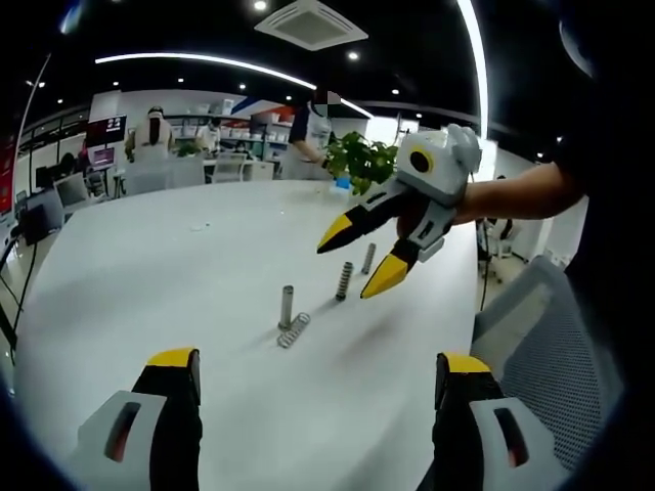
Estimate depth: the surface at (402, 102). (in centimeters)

405.7 centimeters

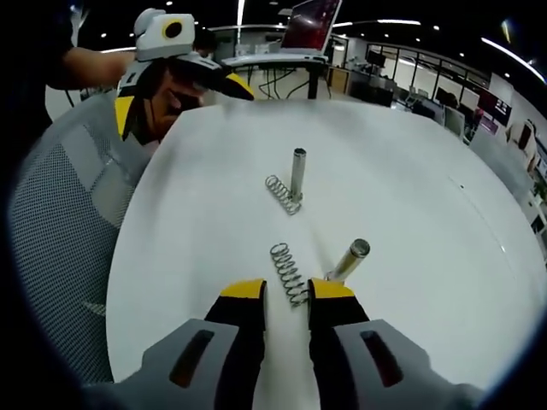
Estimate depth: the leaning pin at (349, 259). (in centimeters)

9.6 centimeters

